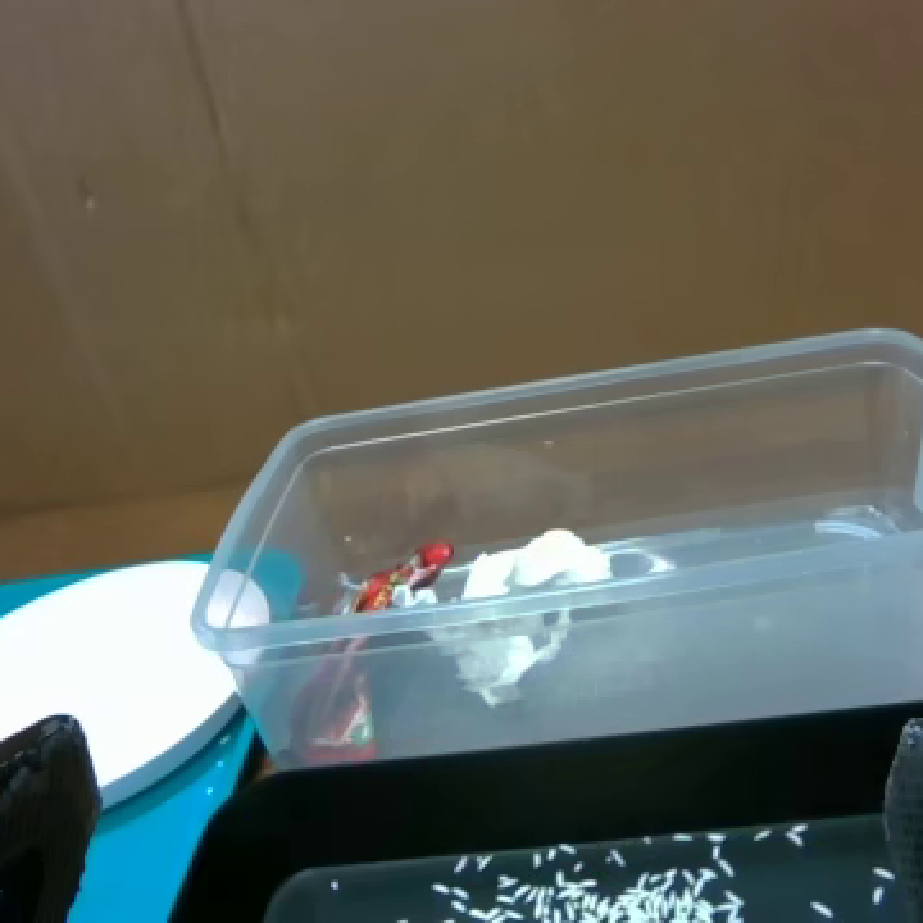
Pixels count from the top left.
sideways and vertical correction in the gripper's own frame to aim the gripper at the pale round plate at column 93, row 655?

Left 8.5 inches and down 8.4 inches.

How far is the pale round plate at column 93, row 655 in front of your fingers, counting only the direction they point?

11.5 inches.

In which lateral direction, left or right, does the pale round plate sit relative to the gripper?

Left.

